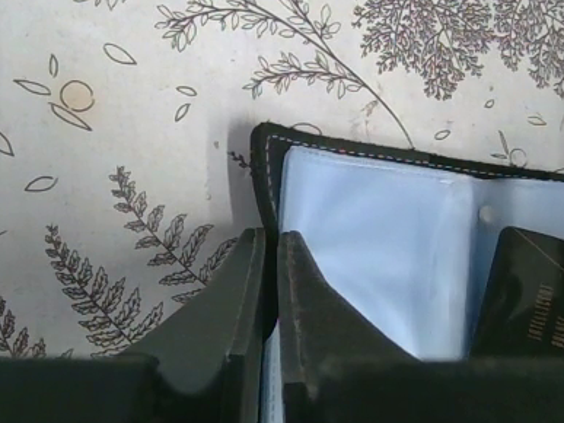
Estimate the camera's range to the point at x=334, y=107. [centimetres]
Somewhere near 16.7 centimetres.
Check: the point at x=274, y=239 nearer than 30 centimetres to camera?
Yes
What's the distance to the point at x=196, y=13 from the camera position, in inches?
It's 6.0 inches away.
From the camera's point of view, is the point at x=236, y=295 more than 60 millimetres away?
Yes
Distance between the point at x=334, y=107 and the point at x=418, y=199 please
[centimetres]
The distance is about 3.4 centimetres.
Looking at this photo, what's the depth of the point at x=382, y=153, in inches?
Depth: 6.7 inches.
